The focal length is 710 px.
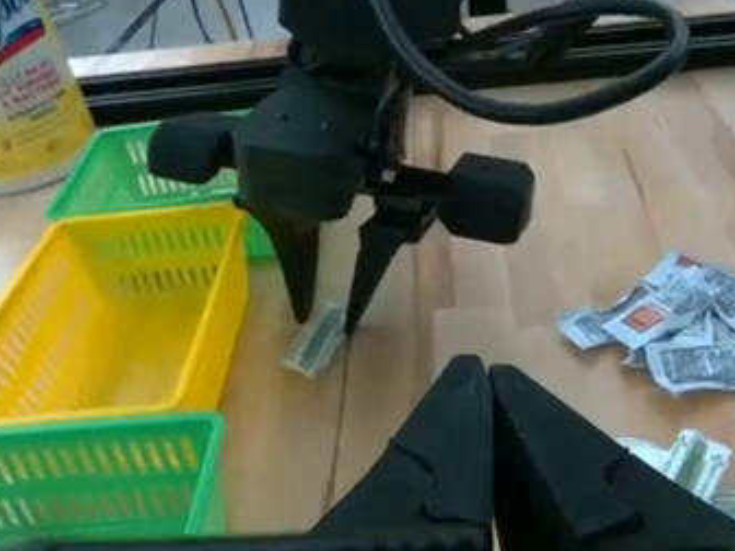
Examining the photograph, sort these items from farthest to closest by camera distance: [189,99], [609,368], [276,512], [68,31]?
[68,31]
[189,99]
[609,368]
[276,512]

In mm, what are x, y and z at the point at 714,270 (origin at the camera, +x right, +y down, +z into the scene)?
(185, -3, 362)

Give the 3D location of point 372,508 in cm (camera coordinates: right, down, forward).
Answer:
(0.1, 2.1, 6.3)

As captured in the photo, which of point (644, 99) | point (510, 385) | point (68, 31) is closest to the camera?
point (510, 385)

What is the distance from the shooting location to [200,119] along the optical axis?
37.2 centimetres

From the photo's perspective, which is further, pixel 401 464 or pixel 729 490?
pixel 729 490

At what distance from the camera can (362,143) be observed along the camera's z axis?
29.3 cm

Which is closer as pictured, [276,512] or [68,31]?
[276,512]

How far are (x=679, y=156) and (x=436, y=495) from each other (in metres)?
0.47

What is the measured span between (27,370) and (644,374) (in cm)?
30.2

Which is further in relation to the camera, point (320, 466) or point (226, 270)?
point (226, 270)

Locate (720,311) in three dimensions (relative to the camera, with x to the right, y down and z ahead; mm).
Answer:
(179, 18, 344)

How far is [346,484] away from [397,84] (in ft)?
0.59

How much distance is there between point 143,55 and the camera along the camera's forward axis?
30.35 inches

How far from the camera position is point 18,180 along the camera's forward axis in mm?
564

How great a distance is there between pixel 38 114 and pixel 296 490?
1.253ft

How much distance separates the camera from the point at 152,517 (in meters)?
0.31

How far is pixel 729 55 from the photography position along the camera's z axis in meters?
0.57

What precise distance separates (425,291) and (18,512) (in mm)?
223

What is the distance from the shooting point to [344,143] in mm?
282

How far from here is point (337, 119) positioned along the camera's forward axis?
0.970ft

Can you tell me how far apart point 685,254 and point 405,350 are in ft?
0.56

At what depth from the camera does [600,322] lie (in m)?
0.36
